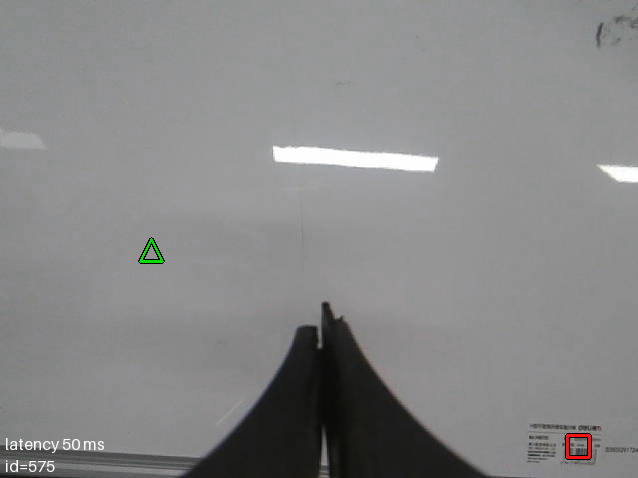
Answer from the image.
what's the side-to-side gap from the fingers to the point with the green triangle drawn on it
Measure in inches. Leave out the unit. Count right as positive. -4.2
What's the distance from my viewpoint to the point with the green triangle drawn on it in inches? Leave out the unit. 12.2
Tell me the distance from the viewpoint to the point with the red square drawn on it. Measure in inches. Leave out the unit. 12.8
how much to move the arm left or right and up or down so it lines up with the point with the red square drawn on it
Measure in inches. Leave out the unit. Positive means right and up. [6.6, -7.0]
